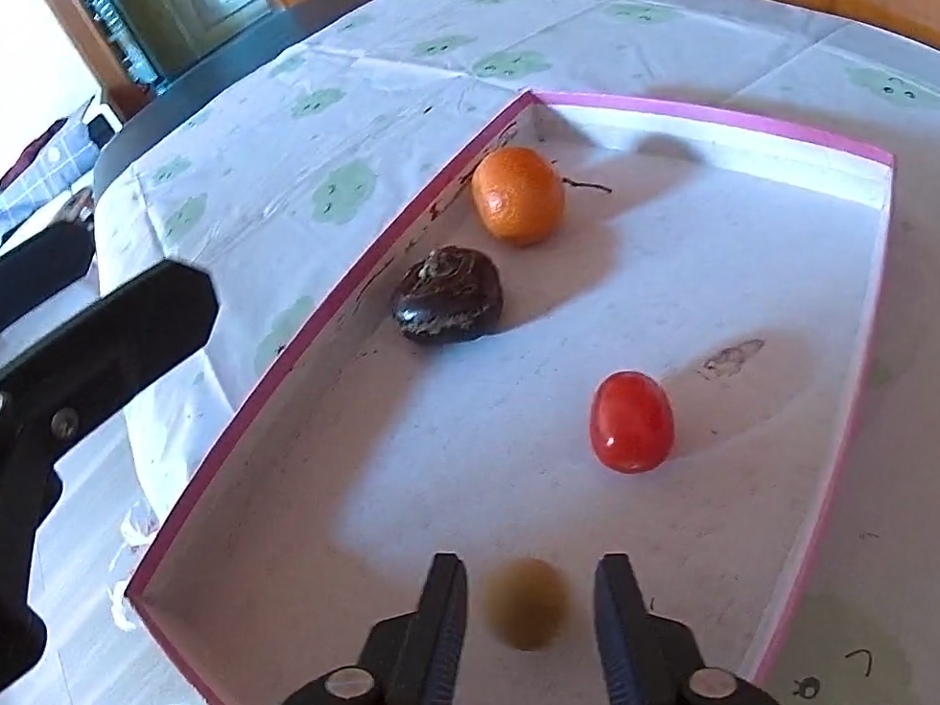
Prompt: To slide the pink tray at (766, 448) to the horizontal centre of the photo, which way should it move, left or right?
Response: left

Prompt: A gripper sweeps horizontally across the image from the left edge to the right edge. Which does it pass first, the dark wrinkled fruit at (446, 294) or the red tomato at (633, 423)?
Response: the dark wrinkled fruit

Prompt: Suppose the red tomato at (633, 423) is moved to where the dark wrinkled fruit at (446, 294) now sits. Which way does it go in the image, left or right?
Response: left

